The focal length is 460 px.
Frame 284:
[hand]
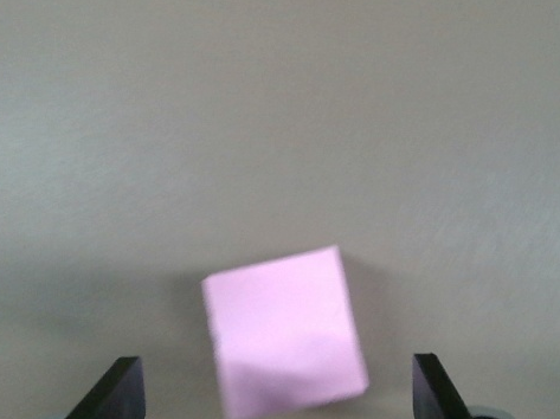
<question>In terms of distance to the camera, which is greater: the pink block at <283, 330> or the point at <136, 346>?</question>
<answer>the point at <136, 346></answer>
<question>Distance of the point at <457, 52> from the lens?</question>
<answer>264 mm</answer>
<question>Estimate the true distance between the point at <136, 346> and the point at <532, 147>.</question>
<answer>253 mm</answer>
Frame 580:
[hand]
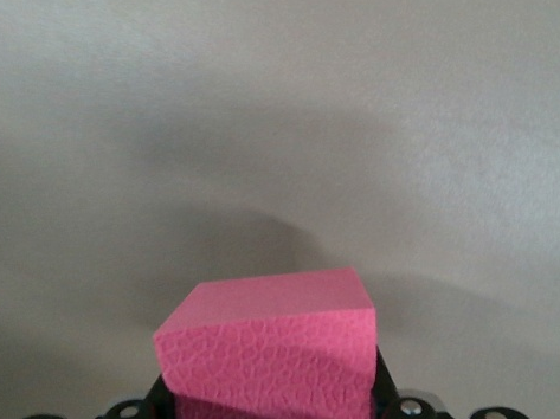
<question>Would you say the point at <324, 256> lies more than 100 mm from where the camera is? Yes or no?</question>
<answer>yes</answer>
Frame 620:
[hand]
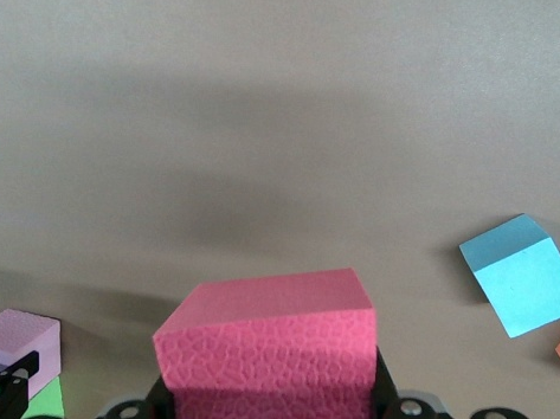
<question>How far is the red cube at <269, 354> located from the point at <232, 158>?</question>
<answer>285 mm</answer>
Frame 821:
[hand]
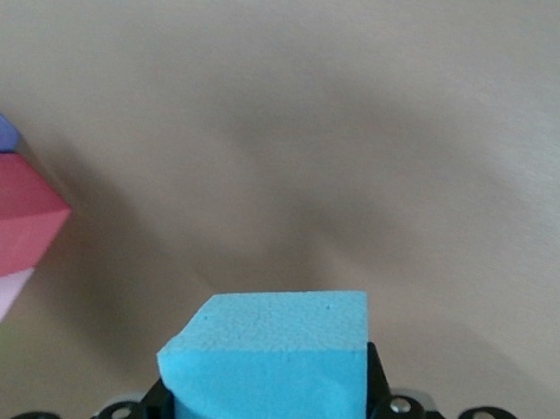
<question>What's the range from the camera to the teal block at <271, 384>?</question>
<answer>116 mm</answer>
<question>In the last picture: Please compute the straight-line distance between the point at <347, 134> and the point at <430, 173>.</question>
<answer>49 mm</answer>
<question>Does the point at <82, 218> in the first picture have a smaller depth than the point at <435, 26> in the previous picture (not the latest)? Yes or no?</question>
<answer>yes</answer>
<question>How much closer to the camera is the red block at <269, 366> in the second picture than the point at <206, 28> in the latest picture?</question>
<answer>148 mm</answer>
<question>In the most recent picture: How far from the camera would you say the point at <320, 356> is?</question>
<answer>113 mm</answer>
